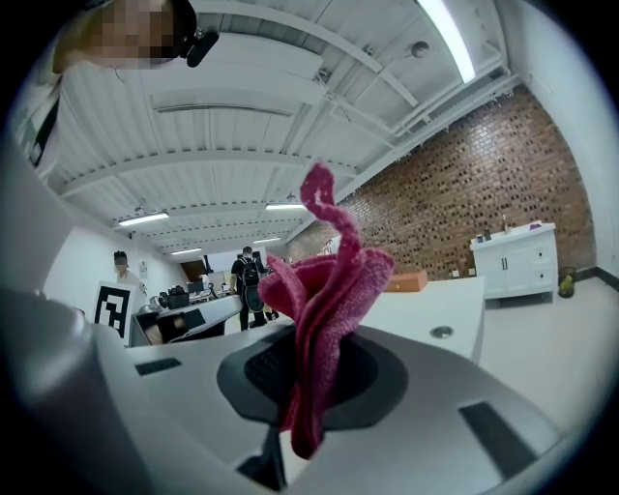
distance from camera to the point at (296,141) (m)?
1.97 meters

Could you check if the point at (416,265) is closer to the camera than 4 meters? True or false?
True

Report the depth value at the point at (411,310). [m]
0.47 meters

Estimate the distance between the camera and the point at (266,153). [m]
2.03 meters

